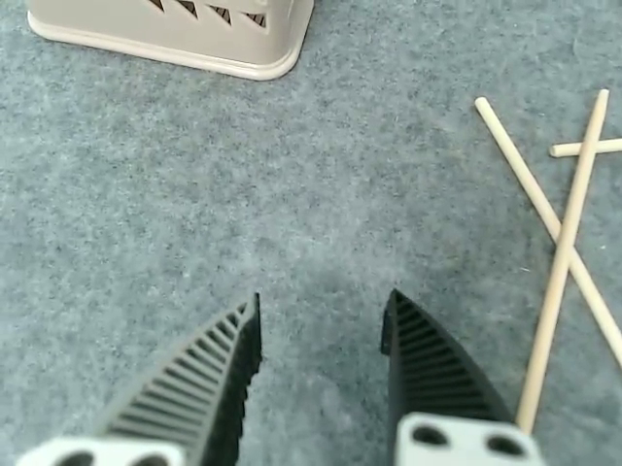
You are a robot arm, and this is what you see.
the point at (183, 133) depth from viewpoint ... 8.4in
closer: the point at (491, 334) or the point at (18, 151) ... The point at (491, 334)
the point at (618, 223) ↔ the point at (18, 151) distance ... 11.0in
the point at (532, 390) z-depth ... 6.6in
camera range to the point at (352, 282) ... 7.4in
